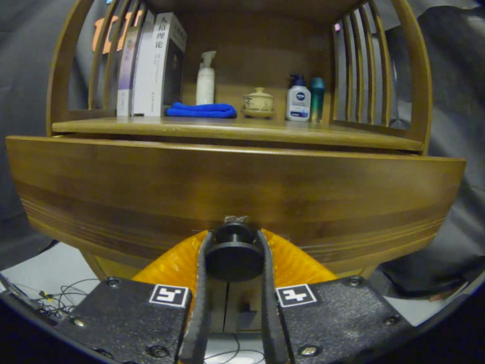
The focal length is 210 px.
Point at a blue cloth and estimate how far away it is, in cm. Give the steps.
Pixel: (216, 110)
Edge pixels: (166, 109), (235, 111)
Span in the image = √((235 − 166)² + (111 − 109)²) = 69 px
Real span ≈ 14.3 cm
Distance = focal length × real span / span in the image = 210 × 14.3 / 69 = 43.5 cm
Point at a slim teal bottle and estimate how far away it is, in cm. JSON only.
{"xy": [318, 86], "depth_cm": 51.5}
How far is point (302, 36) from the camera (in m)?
0.499
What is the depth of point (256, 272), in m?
0.101
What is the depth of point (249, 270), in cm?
10.2
